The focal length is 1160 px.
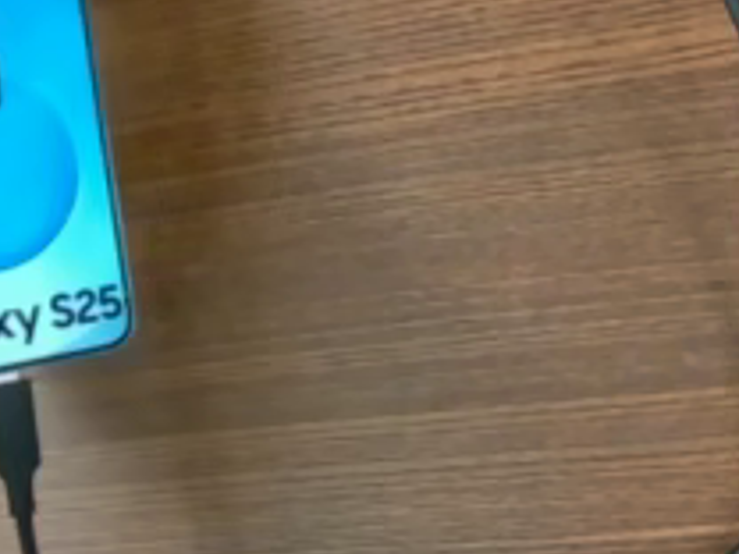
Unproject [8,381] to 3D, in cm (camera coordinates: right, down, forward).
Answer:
(-9.1, 2.6, 29.5)

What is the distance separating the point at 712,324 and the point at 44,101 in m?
0.18

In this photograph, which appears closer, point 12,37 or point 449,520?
point 12,37

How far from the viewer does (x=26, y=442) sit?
30.2 centimetres

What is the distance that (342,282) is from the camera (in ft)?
1.07

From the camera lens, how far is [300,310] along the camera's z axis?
1.087 ft

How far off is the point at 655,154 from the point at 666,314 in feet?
0.14

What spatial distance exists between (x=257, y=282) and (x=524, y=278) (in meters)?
0.08

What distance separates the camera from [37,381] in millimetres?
354

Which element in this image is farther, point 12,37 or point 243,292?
point 243,292

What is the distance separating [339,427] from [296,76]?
101 mm

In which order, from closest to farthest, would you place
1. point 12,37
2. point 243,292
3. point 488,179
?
1. point 12,37
2. point 488,179
3. point 243,292

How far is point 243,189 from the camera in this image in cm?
33.4

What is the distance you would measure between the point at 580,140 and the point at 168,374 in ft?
0.45

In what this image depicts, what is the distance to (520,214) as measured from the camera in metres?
0.31

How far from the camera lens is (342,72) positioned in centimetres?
32.5

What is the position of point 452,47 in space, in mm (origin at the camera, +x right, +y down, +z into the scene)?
(23, -64, 316)

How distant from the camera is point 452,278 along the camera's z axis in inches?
12.57

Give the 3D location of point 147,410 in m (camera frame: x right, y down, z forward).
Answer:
(-0.065, 0.039, 0.345)

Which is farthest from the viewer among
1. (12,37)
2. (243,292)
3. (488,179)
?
(243,292)

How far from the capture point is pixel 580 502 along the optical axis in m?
0.31

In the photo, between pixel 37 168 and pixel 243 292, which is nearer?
pixel 37 168

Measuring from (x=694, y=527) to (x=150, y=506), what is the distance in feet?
0.51
